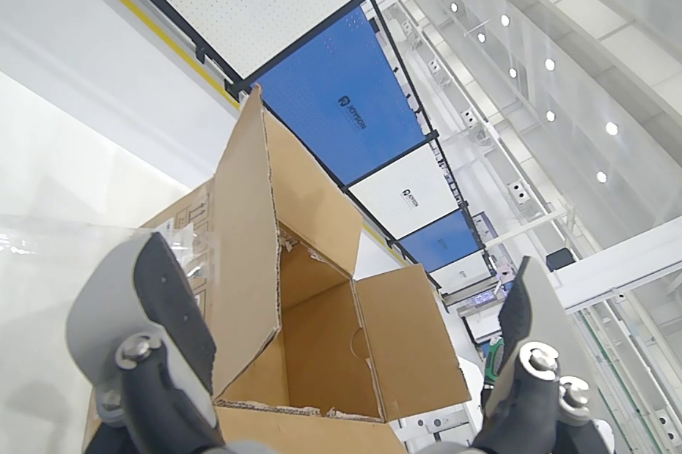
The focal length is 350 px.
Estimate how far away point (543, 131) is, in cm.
705.8
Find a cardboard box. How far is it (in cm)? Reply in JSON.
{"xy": [323, 356], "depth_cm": 55.4}
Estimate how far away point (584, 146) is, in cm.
643.6
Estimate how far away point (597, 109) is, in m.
5.75
